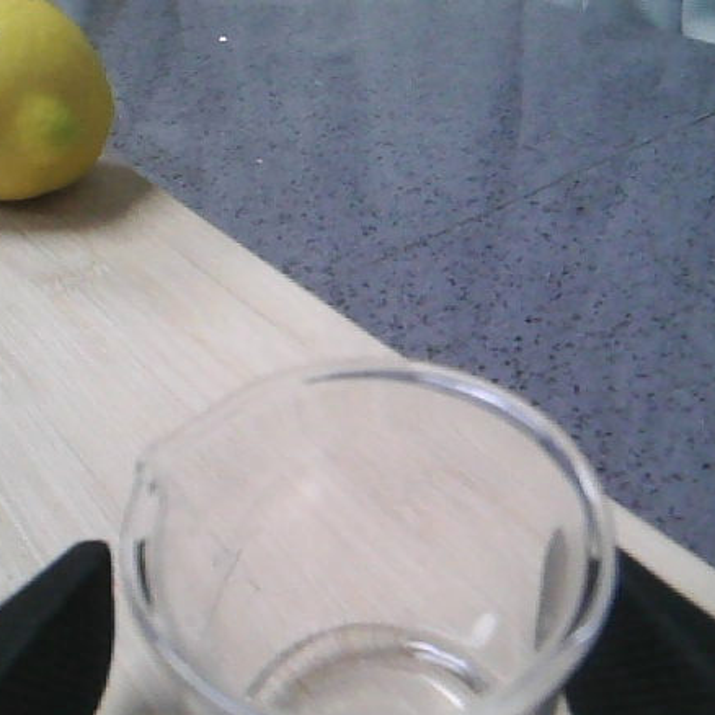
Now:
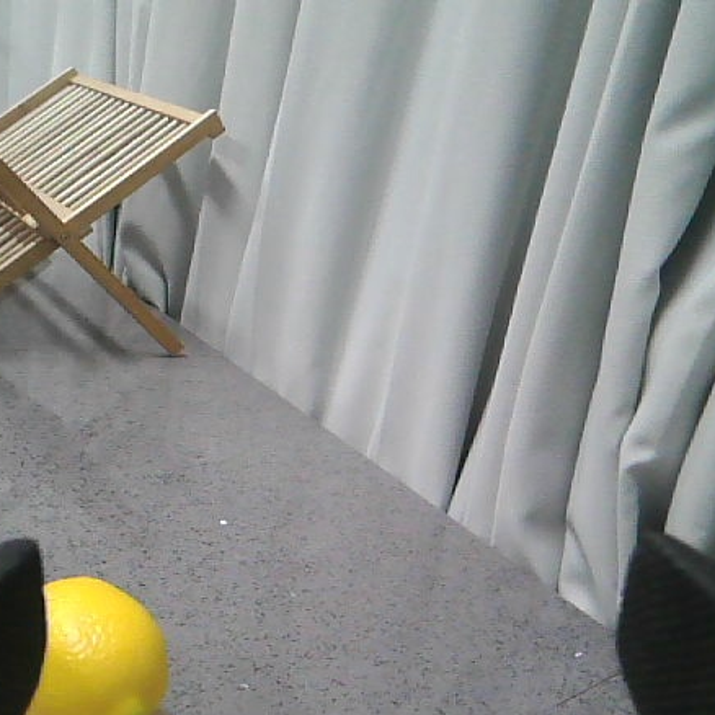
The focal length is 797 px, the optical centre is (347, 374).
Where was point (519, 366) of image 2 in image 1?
out of view
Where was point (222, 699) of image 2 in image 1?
[230, 175]
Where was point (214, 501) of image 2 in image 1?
[210, 24]
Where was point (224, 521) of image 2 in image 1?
[223, 38]
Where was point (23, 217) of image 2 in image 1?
out of view
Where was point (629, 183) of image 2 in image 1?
out of view
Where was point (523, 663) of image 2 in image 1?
[640, 95]
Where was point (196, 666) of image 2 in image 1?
[194, 153]
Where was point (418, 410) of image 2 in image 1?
out of view
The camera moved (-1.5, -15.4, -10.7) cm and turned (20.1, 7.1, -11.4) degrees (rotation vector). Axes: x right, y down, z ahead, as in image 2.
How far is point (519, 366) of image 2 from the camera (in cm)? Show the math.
Same point in image 1: out of view, so can't triangulate
Depth by eye ~ 61.1 cm
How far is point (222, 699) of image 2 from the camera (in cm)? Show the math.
Same point in image 1: (230, 175)
Lens distortion: small
Without the rotation = (230, 175) rotated by (-20.1, -7.1, 11.4) degrees = (146, 427)
Disparity in y = 427 - 699 = -272 px
Pixels from centre = 427 - 374 = 53 px
Depth = (focal length * move down - pixels from centre * move ahead) / disparity = (797 * (-15.4) - 53 * (-10.7)) / (-272) = (-12273.8 - (-567.1)) / (-272) = -11706.7 / (-272) = 43.0 cm
